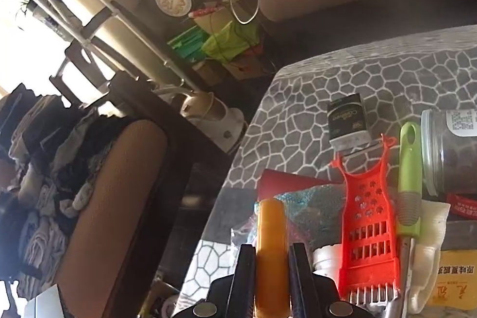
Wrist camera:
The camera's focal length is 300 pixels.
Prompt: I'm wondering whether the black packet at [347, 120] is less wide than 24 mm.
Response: no

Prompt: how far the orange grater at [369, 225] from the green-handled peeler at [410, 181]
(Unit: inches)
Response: 2.0 in

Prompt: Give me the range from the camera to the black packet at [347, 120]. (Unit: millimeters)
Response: 372 mm

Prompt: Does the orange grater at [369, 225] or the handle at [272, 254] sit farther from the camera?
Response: the orange grater

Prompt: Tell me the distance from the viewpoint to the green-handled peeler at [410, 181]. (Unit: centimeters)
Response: 23.1 cm

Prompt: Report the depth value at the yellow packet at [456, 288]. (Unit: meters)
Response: 0.177 m

